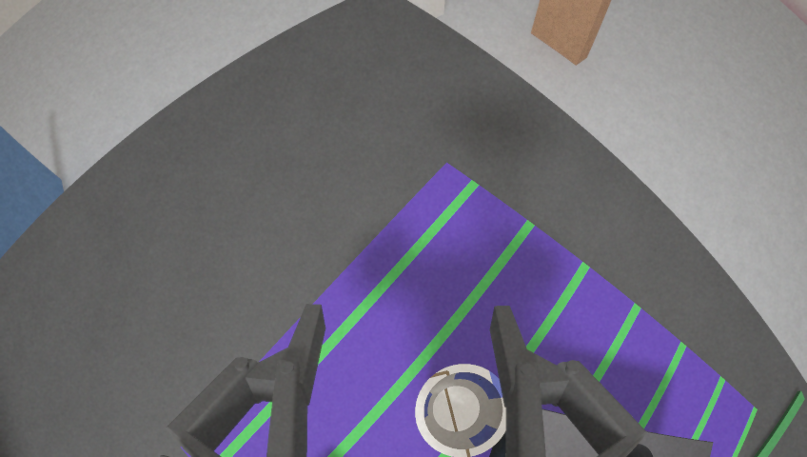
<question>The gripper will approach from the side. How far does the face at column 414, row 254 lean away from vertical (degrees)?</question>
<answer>90°</answer>
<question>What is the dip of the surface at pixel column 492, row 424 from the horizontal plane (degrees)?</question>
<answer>80°</answer>
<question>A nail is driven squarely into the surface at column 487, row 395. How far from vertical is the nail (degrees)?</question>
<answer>78°</answer>
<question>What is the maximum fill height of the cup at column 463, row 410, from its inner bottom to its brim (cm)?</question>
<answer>3.6 cm</answer>
